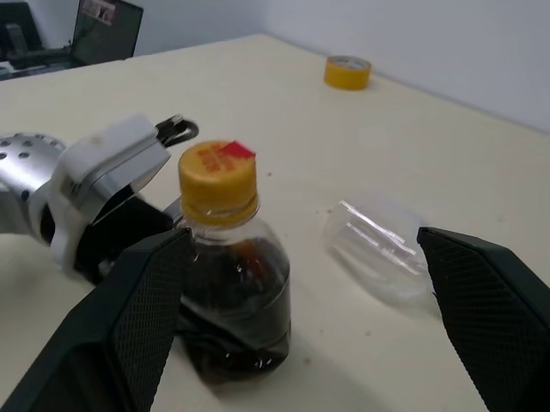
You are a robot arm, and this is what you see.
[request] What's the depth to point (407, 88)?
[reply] 67.4 centimetres from the camera.
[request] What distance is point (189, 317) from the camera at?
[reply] I'd estimate 16.2 centimetres.
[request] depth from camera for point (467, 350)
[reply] About 7.9 centimetres.
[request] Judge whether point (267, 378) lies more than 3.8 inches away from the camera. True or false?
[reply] true
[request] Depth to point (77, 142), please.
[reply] It's 14.0 centimetres away.
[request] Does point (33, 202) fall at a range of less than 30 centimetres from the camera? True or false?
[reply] true
